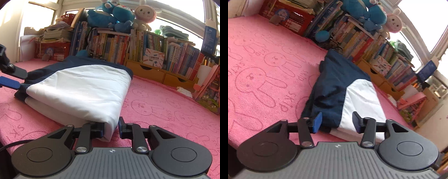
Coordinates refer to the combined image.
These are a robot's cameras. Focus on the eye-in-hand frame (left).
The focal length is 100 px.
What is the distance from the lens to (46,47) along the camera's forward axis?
1.933 feet

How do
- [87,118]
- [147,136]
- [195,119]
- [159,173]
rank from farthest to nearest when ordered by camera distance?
[195,119]
[87,118]
[147,136]
[159,173]

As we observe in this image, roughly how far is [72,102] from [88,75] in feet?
0.318

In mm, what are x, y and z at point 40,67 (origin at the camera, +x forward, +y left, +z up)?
(420, 369, 140)

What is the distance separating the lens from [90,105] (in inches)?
4.63

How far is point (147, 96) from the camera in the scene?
33.9 centimetres

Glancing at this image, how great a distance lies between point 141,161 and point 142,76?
560 millimetres

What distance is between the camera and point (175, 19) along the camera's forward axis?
1.706ft

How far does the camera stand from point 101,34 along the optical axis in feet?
1.845

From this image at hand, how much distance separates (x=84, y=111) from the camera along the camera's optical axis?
11.0 centimetres

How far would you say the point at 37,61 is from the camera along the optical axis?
526mm

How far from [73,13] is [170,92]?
0.776m

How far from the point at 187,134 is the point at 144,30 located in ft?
2.005

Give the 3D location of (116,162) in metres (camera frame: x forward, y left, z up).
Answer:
(0.046, -0.002, -0.036)

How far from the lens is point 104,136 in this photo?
4.44 inches

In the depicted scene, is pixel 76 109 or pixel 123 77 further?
pixel 123 77

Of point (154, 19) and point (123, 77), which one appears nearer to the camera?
point (123, 77)

